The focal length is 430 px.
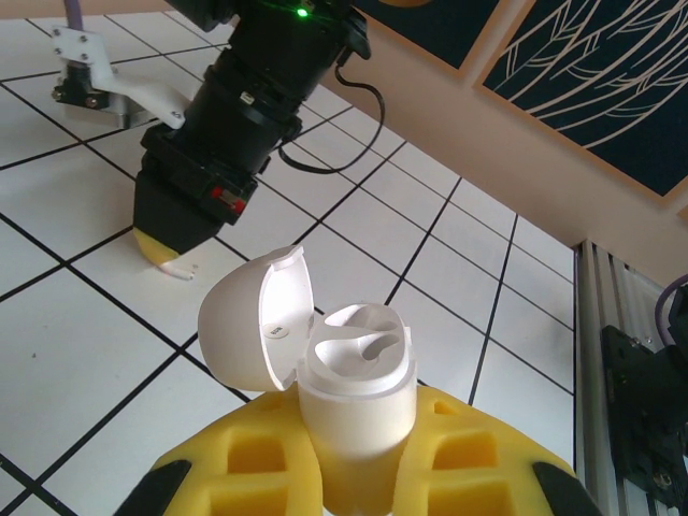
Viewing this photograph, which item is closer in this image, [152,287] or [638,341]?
[152,287]

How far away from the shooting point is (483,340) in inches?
16.01

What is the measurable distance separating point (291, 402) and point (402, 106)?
0.684 metres

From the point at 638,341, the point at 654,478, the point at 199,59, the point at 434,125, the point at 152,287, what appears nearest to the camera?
the point at 152,287

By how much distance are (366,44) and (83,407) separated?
258mm

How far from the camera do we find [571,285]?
552 millimetres

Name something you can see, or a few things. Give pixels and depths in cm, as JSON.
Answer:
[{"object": "white charging case", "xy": [360, 367], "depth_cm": 7.1}, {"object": "white earbud", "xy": [181, 272], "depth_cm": 31.7}]

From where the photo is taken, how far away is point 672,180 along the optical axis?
0.593 m

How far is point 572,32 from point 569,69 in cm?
4.5

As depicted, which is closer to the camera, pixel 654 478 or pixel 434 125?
pixel 654 478

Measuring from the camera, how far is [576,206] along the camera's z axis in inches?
26.07

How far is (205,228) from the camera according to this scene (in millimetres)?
273

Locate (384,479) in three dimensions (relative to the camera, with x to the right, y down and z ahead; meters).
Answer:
(0.007, 0.035, 0.068)

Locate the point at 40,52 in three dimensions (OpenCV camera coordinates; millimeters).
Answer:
(-310, -214, 433)

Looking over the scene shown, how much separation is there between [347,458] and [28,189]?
0.352 m

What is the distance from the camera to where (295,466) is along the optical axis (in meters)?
0.061

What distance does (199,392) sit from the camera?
265 mm

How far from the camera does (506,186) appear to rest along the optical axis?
690mm
